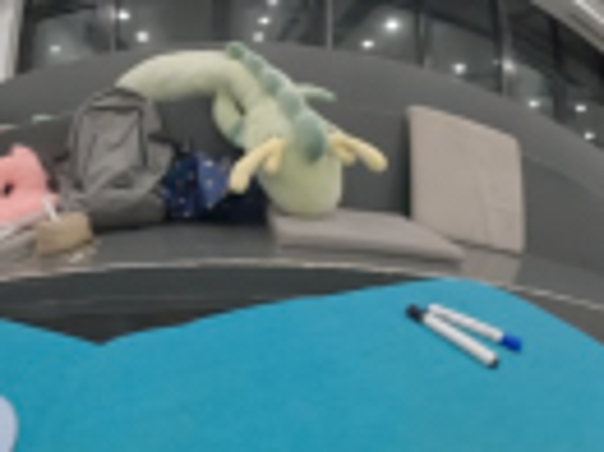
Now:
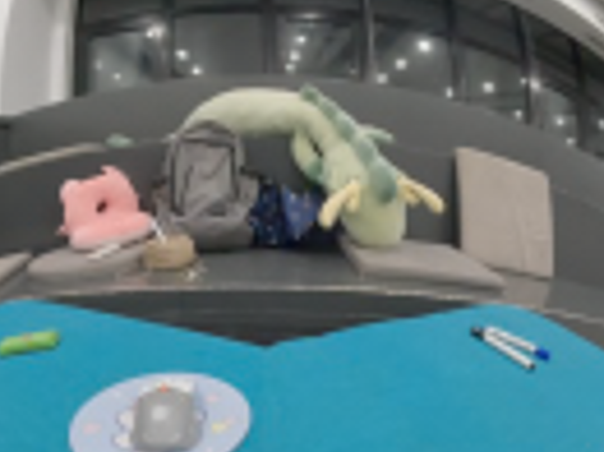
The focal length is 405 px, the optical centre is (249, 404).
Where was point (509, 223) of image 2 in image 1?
[471, 191]
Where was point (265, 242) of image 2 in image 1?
[178, 215]
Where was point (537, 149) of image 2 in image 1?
[506, 116]
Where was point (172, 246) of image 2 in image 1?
[64, 226]
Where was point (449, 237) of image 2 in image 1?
[399, 205]
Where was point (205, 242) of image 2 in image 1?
[106, 219]
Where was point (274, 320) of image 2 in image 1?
[162, 305]
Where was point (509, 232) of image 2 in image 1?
[471, 201]
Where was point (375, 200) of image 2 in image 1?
[300, 159]
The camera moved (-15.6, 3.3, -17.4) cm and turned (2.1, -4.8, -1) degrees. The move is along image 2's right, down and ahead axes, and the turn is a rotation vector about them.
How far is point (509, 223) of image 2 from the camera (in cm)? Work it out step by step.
Same point in image 1: (471, 191)
Lens distortion: too large to triangulate
Depth by eye ≈ 118.9 cm
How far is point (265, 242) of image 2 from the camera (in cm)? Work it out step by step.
Same point in image 1: (178, 215)
Lens distortion: too large to triangulate
Depth by eye ≈ 126.5 cm
